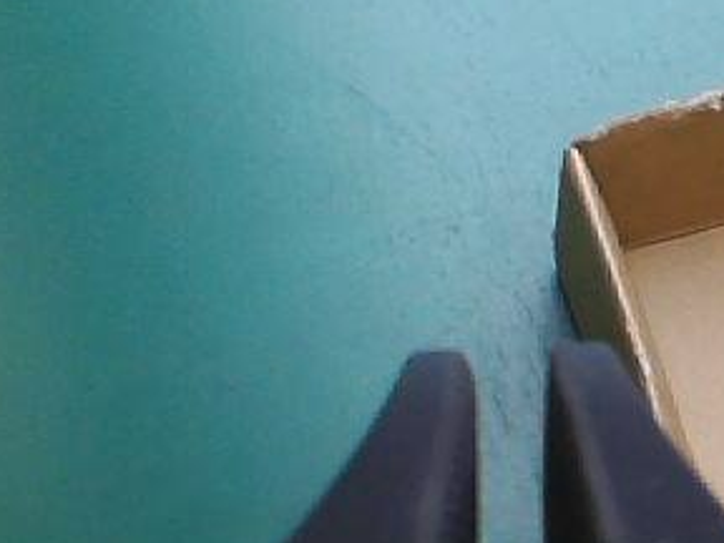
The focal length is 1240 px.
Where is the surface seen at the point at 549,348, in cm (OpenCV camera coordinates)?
(7.4, 3.1, 49.5)

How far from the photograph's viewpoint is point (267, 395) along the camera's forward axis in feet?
1.654

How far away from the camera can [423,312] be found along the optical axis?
507mm

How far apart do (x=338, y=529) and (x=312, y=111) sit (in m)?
0.471

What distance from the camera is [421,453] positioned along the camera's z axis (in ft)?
0.315

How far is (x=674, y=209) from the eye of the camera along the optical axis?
470 mm

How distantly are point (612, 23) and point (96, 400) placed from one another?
270 millimetres

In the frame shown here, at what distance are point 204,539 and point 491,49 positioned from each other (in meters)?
0.236

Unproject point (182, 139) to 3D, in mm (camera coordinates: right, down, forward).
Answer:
(-78, -58, 554)

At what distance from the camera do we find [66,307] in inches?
20.87

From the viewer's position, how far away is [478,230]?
20.37 inches

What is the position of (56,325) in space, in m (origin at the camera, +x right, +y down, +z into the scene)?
(-0.122, 0.020, 0.528)

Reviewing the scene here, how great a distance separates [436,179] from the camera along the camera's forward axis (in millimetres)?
529

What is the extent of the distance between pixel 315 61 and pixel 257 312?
0.394 feet

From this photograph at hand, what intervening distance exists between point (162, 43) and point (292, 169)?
93mm

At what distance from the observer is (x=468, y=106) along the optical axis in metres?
0.540

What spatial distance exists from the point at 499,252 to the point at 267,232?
0.098m

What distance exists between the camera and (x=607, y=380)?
108 mm
